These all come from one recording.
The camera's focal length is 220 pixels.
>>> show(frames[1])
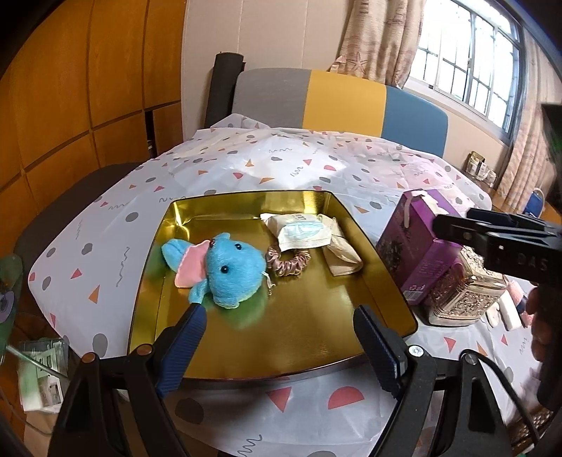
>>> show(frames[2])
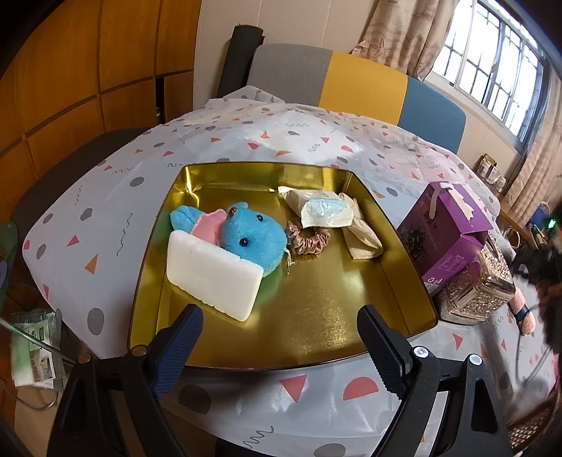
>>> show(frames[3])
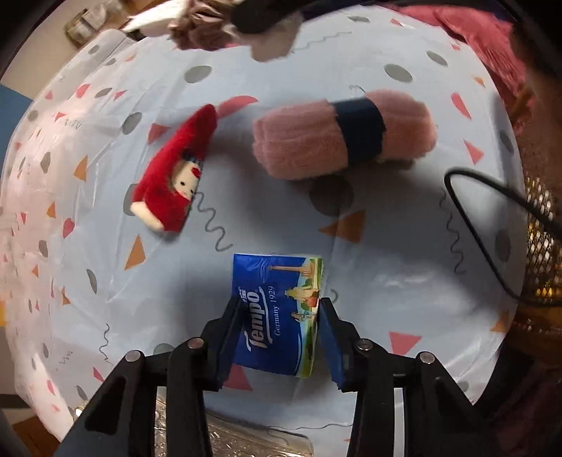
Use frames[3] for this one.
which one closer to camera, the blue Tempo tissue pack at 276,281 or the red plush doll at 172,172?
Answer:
the blue Tempo tissue pack
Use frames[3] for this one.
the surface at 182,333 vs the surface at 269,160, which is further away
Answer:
the surface at 182,333
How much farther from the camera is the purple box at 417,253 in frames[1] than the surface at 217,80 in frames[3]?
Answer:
1.8 in
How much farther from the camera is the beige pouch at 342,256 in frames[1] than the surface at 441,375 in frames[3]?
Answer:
8.9 in
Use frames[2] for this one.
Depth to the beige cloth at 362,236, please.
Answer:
about 10.3 in
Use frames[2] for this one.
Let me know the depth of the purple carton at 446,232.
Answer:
about 7.4 in
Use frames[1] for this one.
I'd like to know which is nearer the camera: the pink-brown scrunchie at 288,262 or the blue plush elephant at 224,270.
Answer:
the blue plush elephant
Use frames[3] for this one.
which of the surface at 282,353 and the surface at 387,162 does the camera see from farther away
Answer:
the surface at 387,162
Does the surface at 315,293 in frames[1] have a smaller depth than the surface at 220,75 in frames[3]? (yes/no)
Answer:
no
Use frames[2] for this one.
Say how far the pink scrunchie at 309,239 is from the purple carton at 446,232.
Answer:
about 6.4 in
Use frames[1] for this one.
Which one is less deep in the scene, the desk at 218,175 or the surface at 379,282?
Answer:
the surface at 379,282
